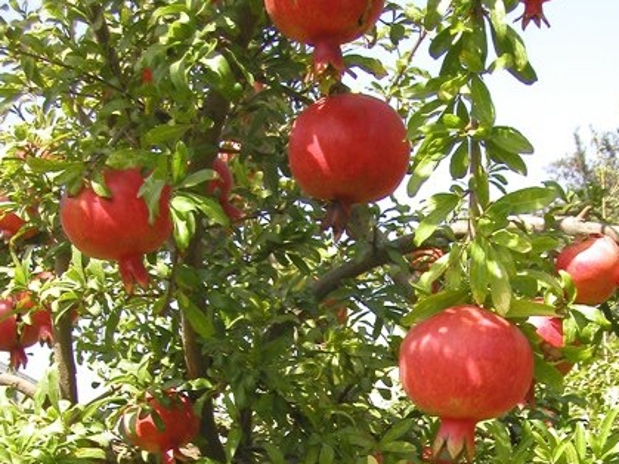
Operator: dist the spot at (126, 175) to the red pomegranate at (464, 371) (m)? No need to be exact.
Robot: 0.4
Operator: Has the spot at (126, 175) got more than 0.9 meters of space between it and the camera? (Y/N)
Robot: Y
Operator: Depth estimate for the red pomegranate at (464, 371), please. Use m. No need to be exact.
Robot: 1.2
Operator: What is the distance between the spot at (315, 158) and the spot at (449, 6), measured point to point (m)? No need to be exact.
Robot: 0.2
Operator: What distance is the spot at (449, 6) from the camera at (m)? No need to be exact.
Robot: 1.2
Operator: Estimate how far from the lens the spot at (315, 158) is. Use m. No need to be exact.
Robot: 1.3
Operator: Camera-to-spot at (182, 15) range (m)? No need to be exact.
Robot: 1.3
